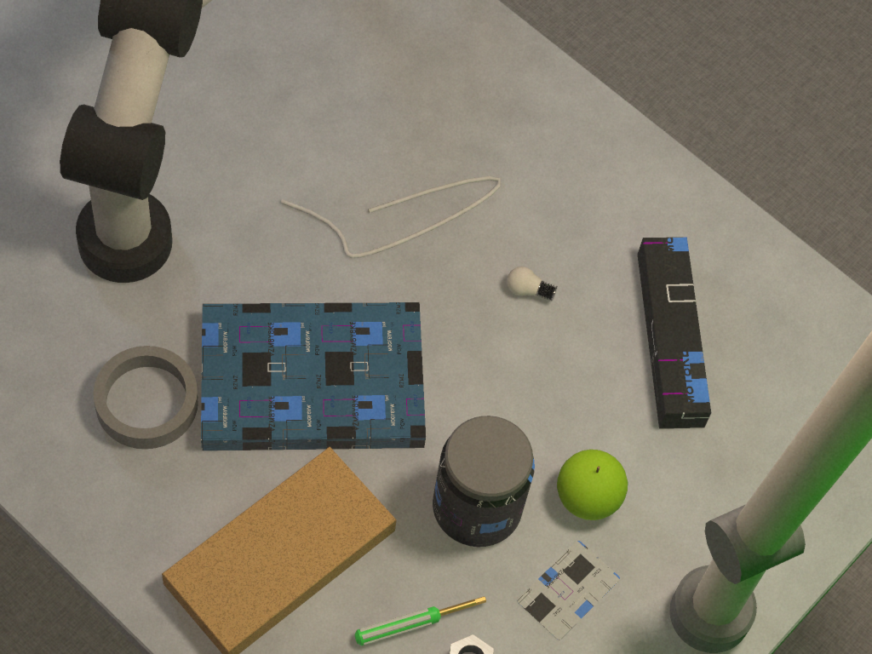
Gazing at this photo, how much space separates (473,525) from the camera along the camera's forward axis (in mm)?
1769

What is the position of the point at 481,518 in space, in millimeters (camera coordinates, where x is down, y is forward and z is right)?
(171, 1751, 41)

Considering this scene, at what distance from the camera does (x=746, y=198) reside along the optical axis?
2019 mm

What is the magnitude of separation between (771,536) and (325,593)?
17.24 inches

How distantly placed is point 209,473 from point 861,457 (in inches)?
24.62

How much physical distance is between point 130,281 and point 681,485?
57.0 centimetres

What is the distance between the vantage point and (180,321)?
75.03 inches

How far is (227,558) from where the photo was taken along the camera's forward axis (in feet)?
5.793

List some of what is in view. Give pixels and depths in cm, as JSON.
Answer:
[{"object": "bulb", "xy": [529, 283], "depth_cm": 192.5}, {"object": "book", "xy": [312, 376], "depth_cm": 186.1}]

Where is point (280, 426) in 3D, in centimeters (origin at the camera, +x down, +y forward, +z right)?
(9.3, 183.4, -14.6)

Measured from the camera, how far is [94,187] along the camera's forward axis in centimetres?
180.8

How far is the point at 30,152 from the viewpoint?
1982 millimetres

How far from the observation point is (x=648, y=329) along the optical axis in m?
1.929

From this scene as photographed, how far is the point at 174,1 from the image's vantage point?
1.752 meters

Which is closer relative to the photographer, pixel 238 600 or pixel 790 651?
pixel 238 600

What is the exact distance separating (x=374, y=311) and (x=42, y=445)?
34.0 cm

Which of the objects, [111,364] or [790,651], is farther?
[790,651]

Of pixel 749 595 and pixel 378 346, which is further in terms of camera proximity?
pixel 378 346
